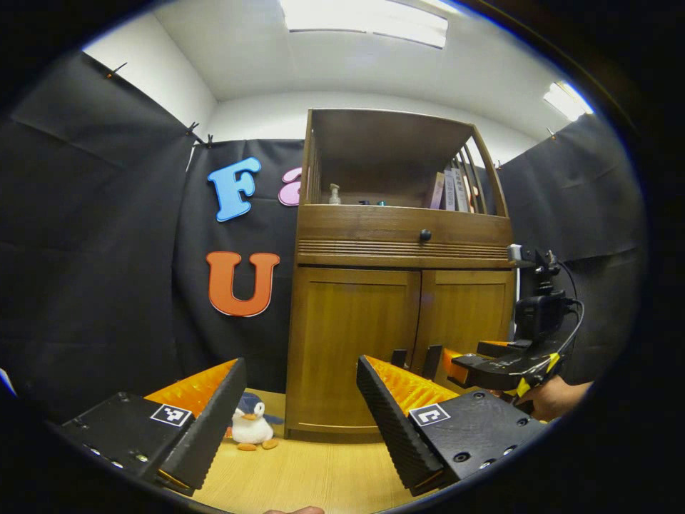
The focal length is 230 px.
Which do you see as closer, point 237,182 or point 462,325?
point 462,325

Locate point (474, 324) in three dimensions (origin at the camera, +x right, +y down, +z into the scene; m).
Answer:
(0.326, 0.179, 0.464)

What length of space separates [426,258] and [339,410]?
1.509 feet

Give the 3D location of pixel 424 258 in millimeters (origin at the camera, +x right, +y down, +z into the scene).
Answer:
(185, 2, 488)

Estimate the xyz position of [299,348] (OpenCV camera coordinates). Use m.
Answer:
(-0.089, 0.229, 0.458)

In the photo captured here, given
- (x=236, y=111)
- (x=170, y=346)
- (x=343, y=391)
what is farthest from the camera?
(x=236, y=111)

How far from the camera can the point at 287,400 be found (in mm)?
443

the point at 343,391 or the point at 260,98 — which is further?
the point at 260,98

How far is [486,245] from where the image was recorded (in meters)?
0.49

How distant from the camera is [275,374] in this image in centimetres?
85.5

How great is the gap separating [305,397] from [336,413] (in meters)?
0.10

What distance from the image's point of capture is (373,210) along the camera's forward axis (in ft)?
1.70

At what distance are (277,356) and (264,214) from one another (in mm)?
714

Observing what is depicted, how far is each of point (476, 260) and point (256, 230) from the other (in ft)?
2.75

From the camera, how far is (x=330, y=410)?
44.2cm

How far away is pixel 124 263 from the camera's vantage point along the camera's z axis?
0.54 metres

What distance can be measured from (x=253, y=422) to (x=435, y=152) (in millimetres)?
1212

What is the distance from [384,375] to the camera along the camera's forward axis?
116mm

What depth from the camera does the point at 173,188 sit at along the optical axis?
0.77 meters

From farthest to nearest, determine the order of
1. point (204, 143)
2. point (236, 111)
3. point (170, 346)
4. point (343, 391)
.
1. point (236, 111)
2. point (204, 143)
3. point (170, 346)
4. point (343, 391)

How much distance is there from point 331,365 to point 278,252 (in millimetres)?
610

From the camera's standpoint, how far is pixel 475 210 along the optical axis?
68.2 cm

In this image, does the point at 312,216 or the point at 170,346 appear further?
the point at 170,346
